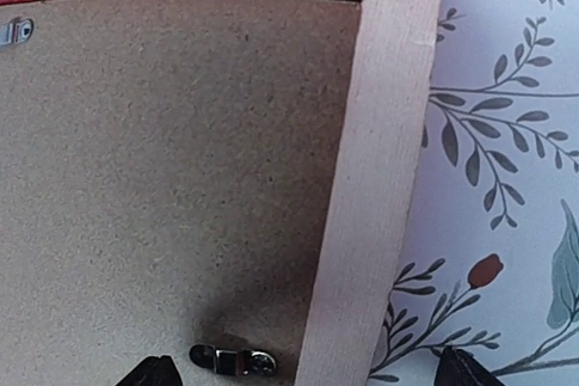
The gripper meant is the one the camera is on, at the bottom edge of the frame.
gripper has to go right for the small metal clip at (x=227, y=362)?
no
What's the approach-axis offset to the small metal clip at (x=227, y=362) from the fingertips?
0.007 m
